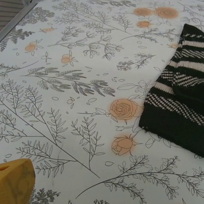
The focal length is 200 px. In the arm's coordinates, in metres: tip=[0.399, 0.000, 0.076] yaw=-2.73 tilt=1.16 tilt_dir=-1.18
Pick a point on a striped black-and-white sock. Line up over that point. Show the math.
Striped black-and-white sock: pixel (200, 85)
Where the gripper would land: (125, 203)
Offset right in the picture ~ 0.080 m
Offset up in the picture ~ 0.106 m
Picture right, in the arm's axes = (cos(yaw), sin(yaw)) = (cos(-2.73), sin(-2.73)) = (-0.916, -0.400)
Picture up, in the arm's axes = (-sin(yaw), cos(yaw)) = (0.400, -0.916)
Move = offset right * picture right + offset up * picture up = 0.080 * (-0.916, -0.400) + 0.106 * (0.400, -0.916) = (-0.031, -0.129) m
Target = tip + move = (0.399, 0.000) + (-0.031, -0.129) = (0.368, -0.129) m
Length of the move = sqrt((-0.031)**2 + (-0.129)**2) = 0.133 m
Already lined up (within 0.02 m)? 0.133 >= 0.02, so no
